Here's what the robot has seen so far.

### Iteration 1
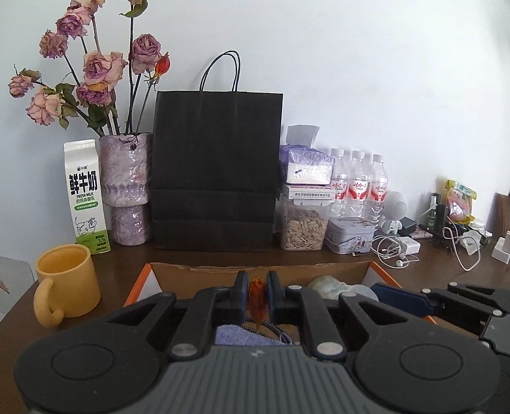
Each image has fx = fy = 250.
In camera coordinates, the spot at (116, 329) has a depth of 61 mm.
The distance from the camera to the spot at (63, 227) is 574 mm.
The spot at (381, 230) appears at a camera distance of 646 mm.
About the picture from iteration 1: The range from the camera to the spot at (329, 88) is 562 mm.

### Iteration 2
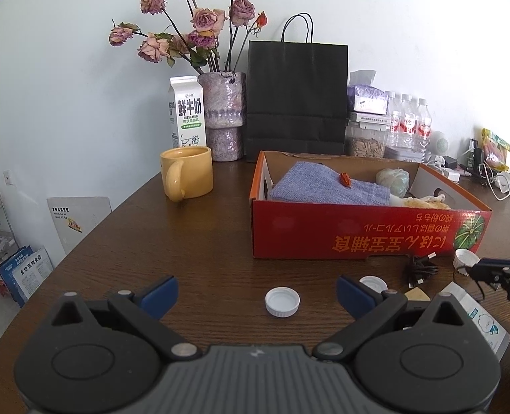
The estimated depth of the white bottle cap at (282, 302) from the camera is 204 mm.
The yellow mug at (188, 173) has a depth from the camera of 412 mm.
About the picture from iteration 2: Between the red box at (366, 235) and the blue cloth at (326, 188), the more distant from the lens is the blue cloth.

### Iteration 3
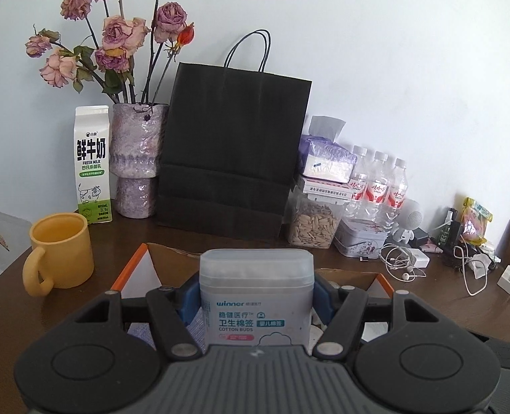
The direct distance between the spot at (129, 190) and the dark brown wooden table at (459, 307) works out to 745 mm.

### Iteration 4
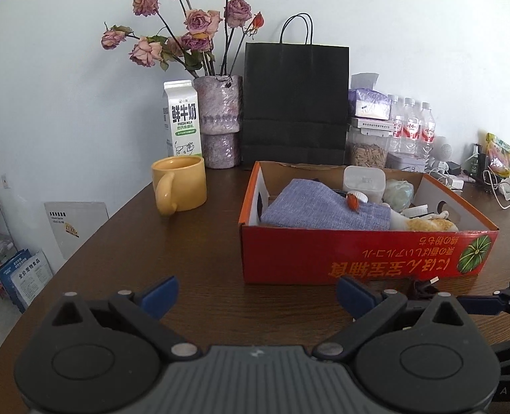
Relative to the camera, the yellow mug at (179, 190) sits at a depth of 397 mm.
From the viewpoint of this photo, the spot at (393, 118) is 605 mm away.
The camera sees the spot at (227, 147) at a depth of 625 mm.

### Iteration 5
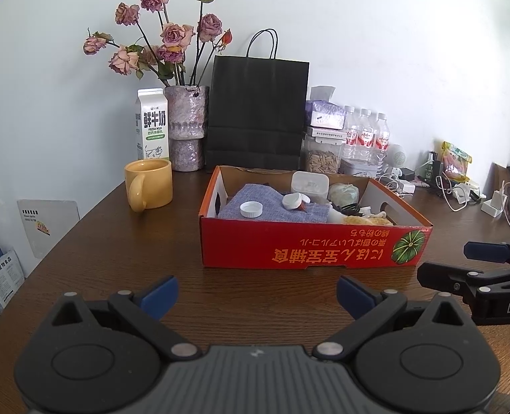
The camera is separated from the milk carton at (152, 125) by 566 mm.
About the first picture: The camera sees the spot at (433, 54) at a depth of 548 mm.
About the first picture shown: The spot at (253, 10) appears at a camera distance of 481 mm.
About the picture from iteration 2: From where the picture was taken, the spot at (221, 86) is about 565 mm away.
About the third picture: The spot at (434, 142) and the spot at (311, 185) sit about 452 mm from each other.
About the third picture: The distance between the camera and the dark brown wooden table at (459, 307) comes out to 360 mm.
